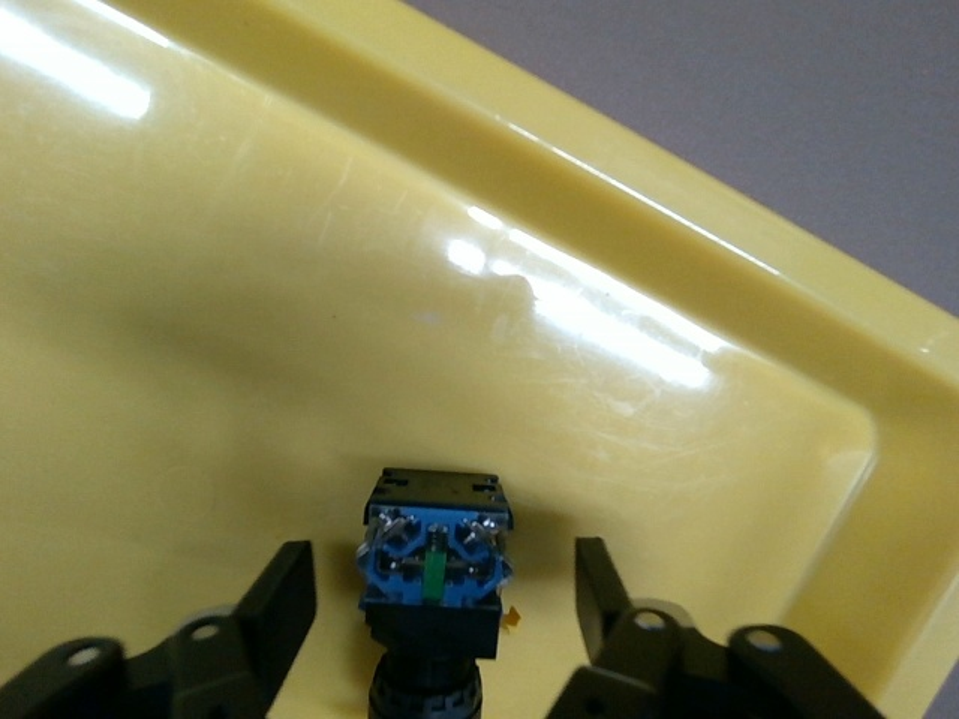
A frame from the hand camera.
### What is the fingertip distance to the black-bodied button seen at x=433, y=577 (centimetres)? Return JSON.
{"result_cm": 3.2}

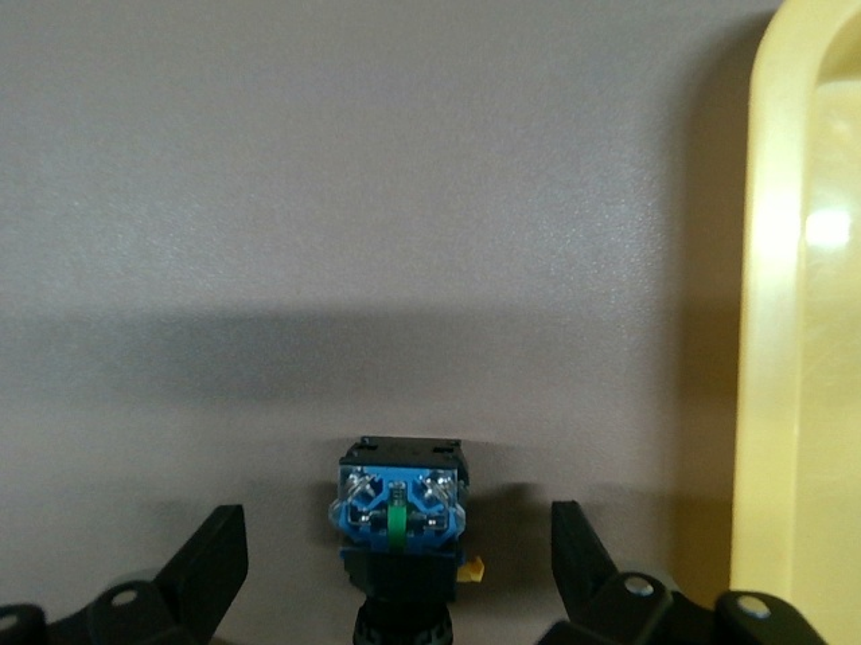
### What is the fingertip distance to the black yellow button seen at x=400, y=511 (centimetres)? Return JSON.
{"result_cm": 3.1}

